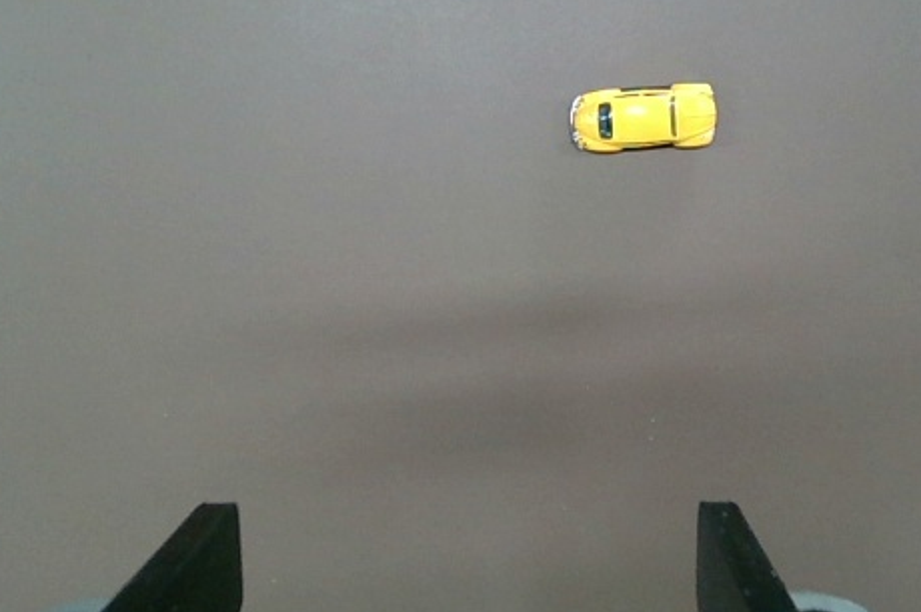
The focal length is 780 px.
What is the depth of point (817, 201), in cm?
61.1
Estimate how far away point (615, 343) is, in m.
0.624
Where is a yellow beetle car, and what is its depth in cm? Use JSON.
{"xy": [615, 119], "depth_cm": 56.8}
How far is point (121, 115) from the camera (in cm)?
58.7
